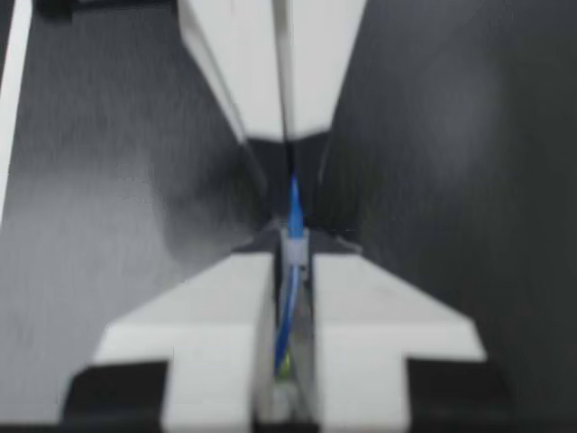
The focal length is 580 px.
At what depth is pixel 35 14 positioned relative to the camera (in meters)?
0.313

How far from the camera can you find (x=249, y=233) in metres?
0.287

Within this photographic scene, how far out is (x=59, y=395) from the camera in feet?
0.870

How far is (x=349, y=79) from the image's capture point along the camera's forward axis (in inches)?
12.64

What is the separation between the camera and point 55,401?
264mm

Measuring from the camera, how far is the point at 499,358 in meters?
0.287

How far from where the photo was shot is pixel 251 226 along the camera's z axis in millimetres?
288
